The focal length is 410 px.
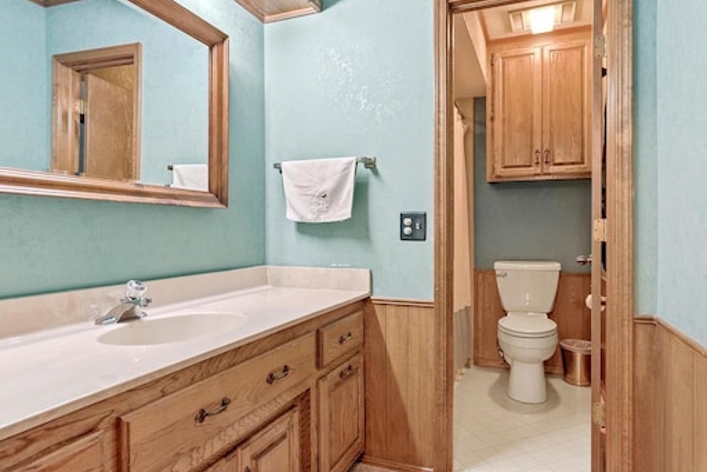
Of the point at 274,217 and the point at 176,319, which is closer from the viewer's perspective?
the point at 176,319

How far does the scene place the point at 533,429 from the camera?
7.07 feet

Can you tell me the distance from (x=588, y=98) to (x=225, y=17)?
2.25 m

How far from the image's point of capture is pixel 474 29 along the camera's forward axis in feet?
7.80

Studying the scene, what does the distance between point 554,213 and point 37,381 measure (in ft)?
9.81

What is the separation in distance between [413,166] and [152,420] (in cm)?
134

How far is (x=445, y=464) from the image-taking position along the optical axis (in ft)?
5.71

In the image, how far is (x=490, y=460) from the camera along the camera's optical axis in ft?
6.16

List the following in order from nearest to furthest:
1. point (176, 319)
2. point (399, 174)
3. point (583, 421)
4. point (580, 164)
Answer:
1. point (176, 319)
2. point (399, 174)
3. point (583, 421)
4. point (580, 164)

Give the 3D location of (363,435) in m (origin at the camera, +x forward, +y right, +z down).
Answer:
(1.86, 0.05, 0.90)

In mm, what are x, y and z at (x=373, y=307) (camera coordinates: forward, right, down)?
(1869, 94, 324)

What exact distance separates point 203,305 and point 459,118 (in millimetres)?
2187

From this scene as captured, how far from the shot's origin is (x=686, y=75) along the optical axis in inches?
45.8

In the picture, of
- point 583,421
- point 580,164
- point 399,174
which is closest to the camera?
point 399,174

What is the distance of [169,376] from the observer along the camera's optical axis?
0.91m

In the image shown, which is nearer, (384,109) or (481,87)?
(384,109)

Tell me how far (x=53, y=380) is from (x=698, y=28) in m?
1.73

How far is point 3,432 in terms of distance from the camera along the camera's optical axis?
0.62 metres

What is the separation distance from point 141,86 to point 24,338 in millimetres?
889

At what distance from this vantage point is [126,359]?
0.92 meters

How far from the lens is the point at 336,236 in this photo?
6.42 feet

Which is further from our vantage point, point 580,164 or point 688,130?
point 580,164

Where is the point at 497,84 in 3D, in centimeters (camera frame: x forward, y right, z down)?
(289, 103, -107)
